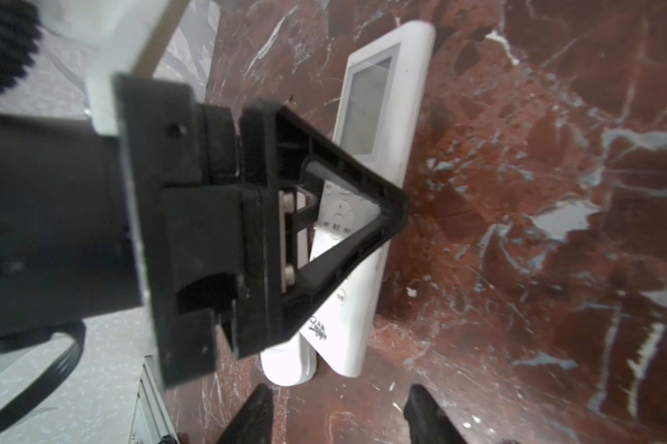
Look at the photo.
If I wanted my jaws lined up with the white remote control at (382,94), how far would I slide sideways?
0.9 inches right.
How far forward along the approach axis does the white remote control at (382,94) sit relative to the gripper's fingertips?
3.2 inches.
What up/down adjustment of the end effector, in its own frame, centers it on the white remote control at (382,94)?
3.5 inches up.
